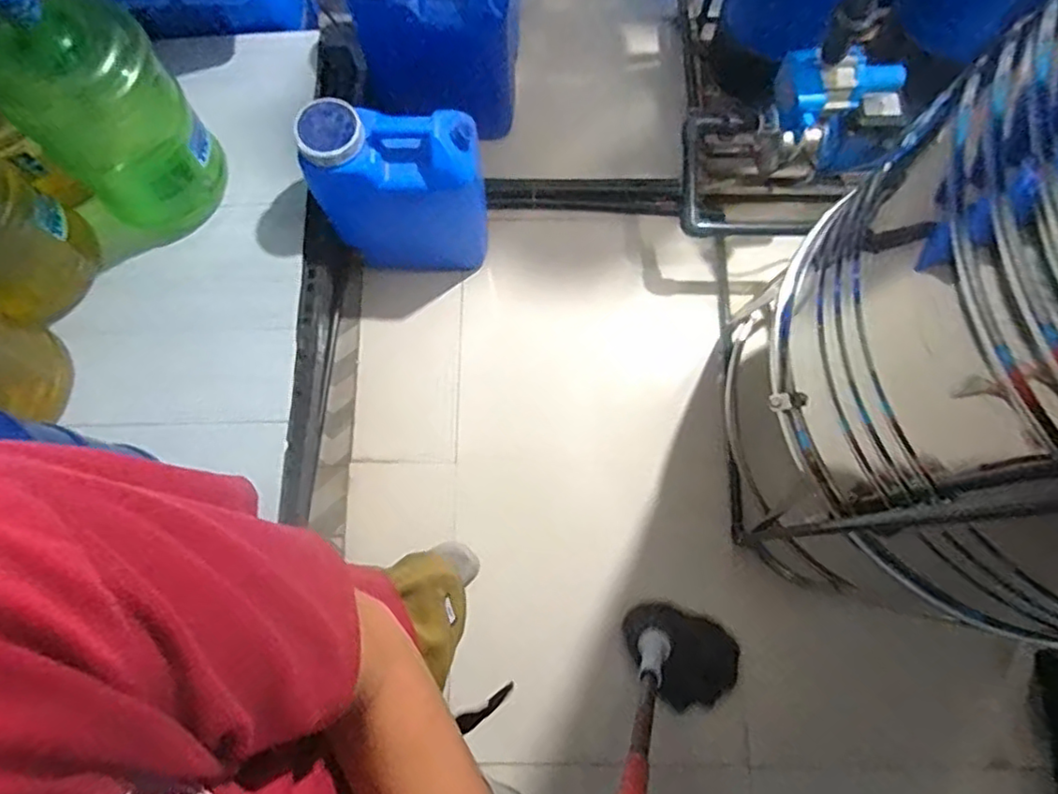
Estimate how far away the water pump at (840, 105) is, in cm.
129.0
